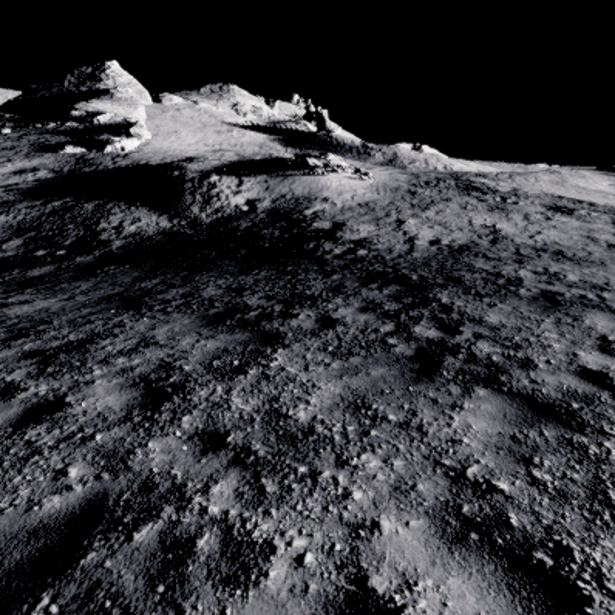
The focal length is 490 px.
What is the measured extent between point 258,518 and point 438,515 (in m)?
1.18

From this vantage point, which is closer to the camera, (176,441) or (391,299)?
(176,441)

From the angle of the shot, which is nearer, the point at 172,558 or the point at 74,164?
the point at 172,558

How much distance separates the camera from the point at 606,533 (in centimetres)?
292

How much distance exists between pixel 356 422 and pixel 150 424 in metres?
1.92

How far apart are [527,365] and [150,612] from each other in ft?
15.1

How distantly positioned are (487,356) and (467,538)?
339cm

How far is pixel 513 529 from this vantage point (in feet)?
9.96

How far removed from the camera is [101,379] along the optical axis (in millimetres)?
6193

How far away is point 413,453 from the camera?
3.98 meters

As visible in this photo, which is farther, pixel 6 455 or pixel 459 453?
pixel 6 455

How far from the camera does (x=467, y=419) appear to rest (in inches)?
176

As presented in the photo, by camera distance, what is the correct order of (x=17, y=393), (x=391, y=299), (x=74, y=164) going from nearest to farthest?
1. (x=17, y=393)
2. (x=391, y=299)
3. (x=74, y=164)

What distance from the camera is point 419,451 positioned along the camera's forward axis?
3992 millimetres

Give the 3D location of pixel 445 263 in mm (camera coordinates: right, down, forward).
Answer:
(3741, -1185, 12835)

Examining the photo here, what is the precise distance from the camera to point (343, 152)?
62689mm

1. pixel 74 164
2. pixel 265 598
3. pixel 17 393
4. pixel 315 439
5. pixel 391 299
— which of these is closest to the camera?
pixel 265 598

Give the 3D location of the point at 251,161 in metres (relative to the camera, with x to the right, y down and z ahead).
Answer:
(-4.31, -11.82, 40.54)

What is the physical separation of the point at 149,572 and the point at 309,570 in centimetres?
91

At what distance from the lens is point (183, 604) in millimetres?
2735

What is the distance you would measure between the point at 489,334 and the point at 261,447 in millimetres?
4038

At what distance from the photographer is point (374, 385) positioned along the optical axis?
5.40 meters

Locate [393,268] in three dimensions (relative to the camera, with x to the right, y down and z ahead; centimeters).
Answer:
(229, -104, 1270)
